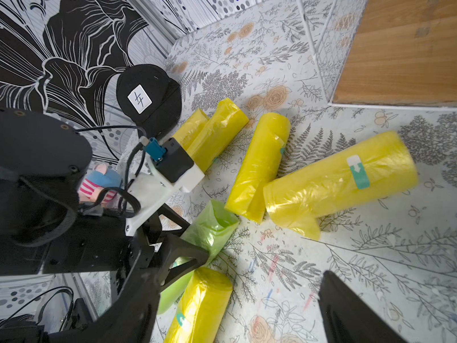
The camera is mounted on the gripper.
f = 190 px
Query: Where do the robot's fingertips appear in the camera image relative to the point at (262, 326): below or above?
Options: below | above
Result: above
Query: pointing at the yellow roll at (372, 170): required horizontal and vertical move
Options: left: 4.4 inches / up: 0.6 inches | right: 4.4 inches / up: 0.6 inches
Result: right: 4.4 inches / up: 0.6 inches
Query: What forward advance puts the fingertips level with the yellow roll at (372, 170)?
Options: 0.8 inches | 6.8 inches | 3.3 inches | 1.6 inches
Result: 3.3 inches
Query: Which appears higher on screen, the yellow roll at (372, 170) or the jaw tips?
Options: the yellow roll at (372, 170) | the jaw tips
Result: the yellow roll at (372, 170)
